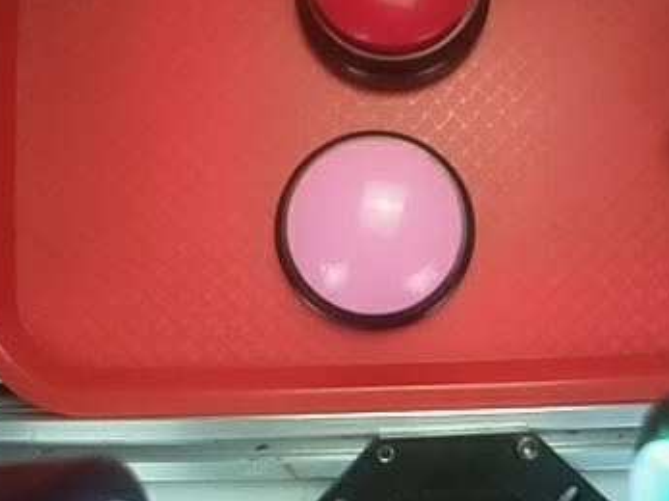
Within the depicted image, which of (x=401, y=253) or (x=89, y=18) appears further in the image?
(x=89, y=18)

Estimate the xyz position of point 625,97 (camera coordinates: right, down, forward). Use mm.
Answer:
(134, -71, 282)

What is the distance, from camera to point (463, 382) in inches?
10.68

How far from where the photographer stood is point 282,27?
29.9 cm

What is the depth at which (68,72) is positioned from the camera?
30.4 centimetres

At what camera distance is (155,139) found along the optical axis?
0.30 metres

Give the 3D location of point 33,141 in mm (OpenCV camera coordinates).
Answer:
(-138, -50, 302)

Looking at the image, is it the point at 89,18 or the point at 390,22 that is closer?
the point at 390,22

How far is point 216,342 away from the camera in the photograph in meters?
0.29

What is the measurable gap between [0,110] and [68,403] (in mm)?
136

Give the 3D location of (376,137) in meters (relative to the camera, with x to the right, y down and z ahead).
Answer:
(0.017, -0.046, 0.263)

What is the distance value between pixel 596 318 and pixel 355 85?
15.4 centimetres

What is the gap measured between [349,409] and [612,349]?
122 mm

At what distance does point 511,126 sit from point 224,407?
0.18 meters

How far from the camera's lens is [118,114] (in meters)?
0.30

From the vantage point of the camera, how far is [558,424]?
0.900 feet

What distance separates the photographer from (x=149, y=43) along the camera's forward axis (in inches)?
11.92

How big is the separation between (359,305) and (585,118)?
13.6 cm

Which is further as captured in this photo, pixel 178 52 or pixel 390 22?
pixel 178 52

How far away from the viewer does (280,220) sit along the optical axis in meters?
0.27

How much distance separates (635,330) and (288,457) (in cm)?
16.8
